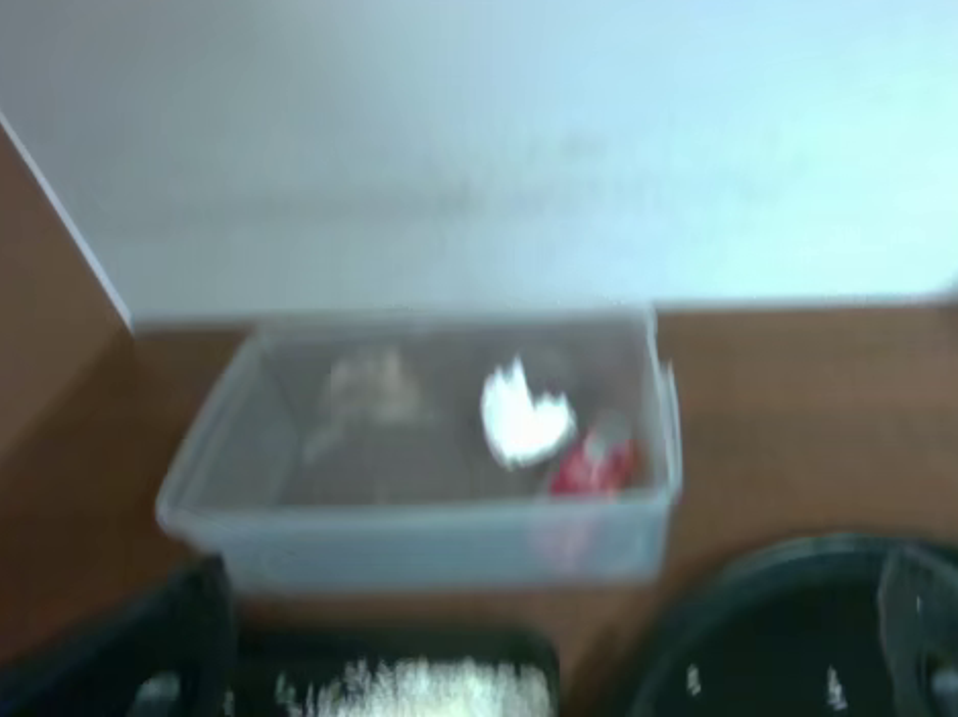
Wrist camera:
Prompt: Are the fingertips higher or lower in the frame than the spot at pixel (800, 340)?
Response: lower

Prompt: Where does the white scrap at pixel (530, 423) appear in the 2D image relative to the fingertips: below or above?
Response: above

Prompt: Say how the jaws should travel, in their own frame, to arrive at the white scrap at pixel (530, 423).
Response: left: 24 mm; down: 204 mm; forward: 365 mm

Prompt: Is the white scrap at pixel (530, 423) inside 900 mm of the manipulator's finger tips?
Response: yes

